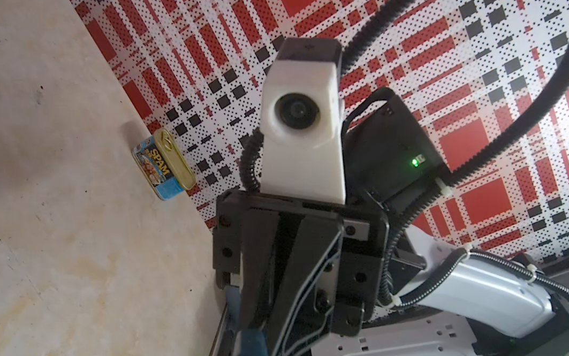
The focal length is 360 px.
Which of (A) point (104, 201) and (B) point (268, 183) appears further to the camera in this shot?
(A) point (104, 201)

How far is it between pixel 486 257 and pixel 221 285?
0.30 meters

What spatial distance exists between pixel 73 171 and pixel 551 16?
72.5cm

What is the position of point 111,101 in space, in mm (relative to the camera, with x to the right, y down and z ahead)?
(-277, -112, 557)

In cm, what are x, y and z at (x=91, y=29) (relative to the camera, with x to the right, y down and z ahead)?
(-35.5, -25.3, 64.8)

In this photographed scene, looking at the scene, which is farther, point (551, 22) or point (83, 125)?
point (551, 22)

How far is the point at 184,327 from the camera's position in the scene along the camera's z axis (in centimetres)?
48.7

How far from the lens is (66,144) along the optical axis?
427mm

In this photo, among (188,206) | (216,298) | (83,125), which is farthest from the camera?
(188,206)

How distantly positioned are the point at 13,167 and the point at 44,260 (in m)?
0.10

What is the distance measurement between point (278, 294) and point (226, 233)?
0.217 ft

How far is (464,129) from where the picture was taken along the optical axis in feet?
2.21

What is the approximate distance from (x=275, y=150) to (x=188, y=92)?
52.6 centimetres

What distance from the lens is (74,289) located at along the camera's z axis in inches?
13.68

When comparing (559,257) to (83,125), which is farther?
(559,257)

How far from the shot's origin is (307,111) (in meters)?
0.17

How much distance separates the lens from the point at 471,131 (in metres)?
0.67

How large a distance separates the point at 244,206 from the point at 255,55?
49.6cm

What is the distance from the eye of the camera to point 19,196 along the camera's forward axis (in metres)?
0.34

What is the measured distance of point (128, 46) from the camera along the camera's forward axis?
653mm

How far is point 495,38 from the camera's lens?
0.63 m

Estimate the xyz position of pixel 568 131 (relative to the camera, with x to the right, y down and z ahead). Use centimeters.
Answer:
(47.2, -6.9, 66.7)

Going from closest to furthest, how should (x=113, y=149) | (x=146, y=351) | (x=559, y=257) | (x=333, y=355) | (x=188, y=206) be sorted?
(x=146, y=351), (x=333, y=355), (x=113, y=149), (x=188, y=206), (x=559, y=257)
